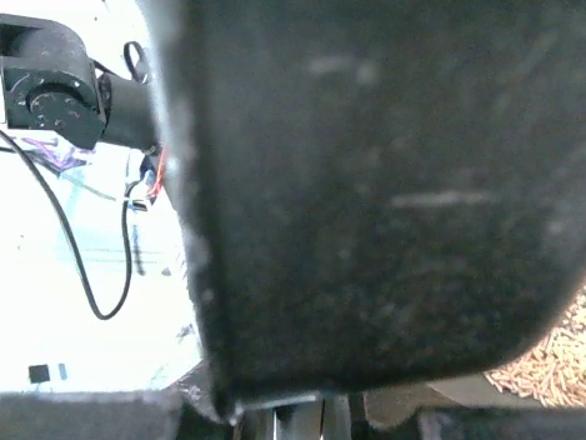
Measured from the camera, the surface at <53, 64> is 0.379 m away.
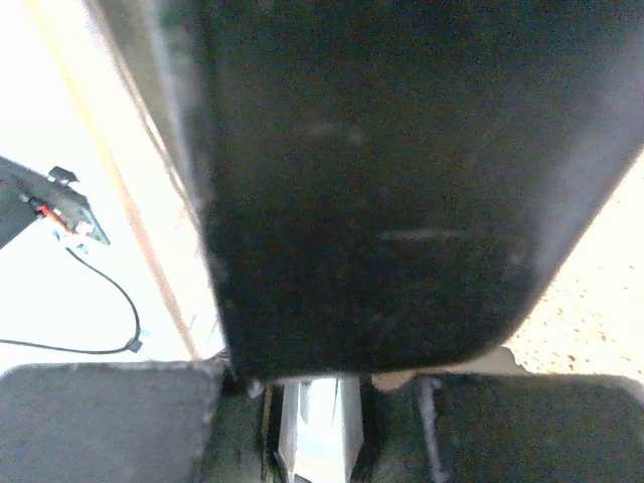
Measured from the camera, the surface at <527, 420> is 0.032 m away.
